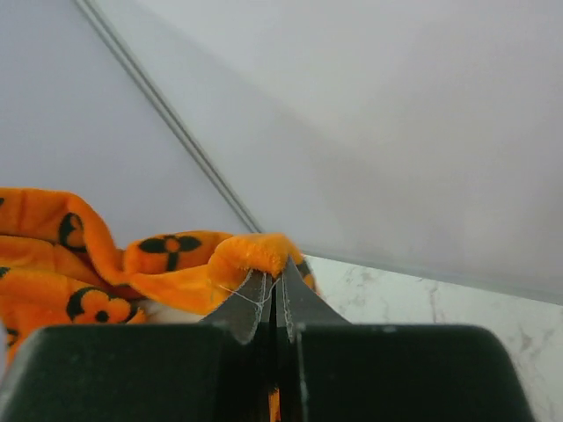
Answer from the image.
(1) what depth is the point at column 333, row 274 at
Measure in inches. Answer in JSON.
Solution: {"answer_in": 35.0}
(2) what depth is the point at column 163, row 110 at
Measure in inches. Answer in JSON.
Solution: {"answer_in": 33.2}
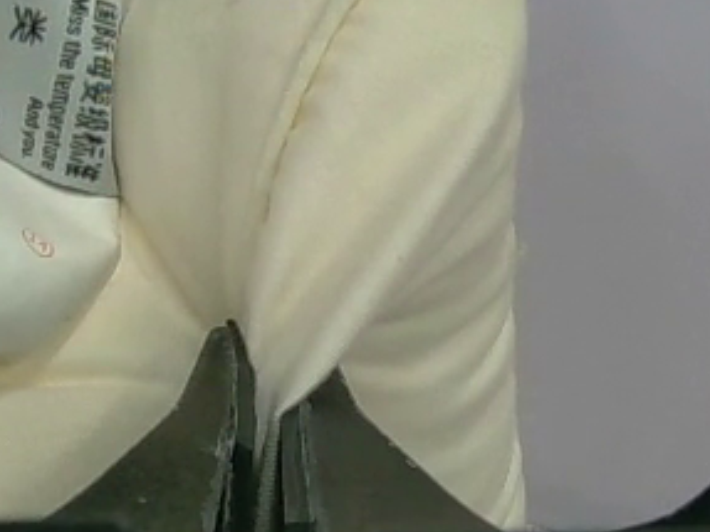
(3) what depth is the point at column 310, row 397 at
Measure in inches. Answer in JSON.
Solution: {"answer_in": 4.5}
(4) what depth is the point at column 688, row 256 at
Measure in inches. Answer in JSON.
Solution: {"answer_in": 32.1}
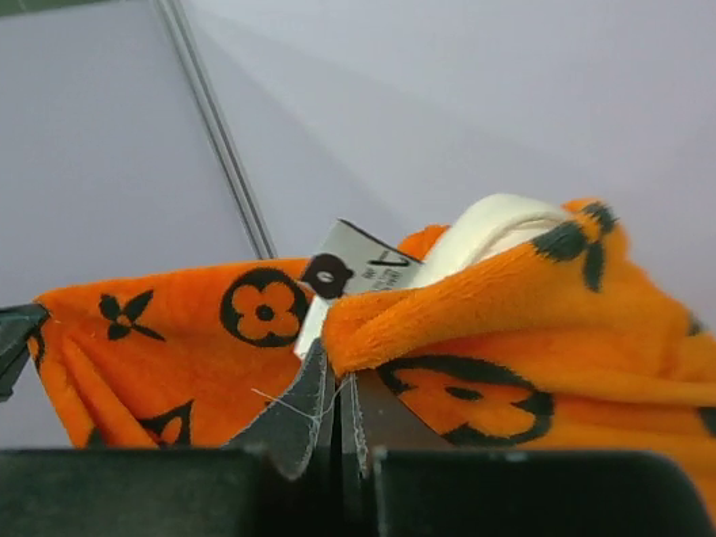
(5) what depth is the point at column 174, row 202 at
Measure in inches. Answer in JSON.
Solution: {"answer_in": 35.2}
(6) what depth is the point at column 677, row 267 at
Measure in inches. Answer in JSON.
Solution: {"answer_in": 23.2}
